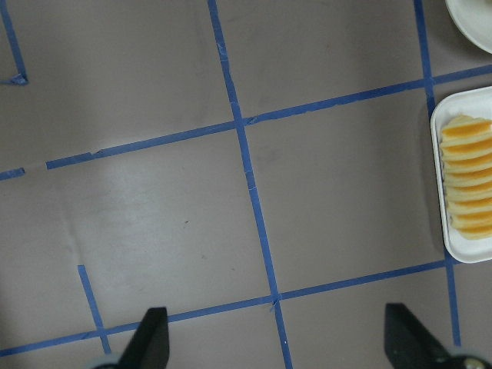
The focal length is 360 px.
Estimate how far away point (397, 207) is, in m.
0.47
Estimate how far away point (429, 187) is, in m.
0.47
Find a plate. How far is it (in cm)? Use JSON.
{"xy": [473, 103], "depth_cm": 44.4}
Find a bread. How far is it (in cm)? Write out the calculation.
Position in the image: (467, 134)
Opposite edges: (466, 115), (466, 237)
Span in pixels = 237 - 115 = 122 px
Physical span ≈ 15.2 cm
Distance = focal length × physical span / span in pixels = 360 × 15.2 / 122 = 44.9 cm
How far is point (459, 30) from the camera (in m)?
0.43
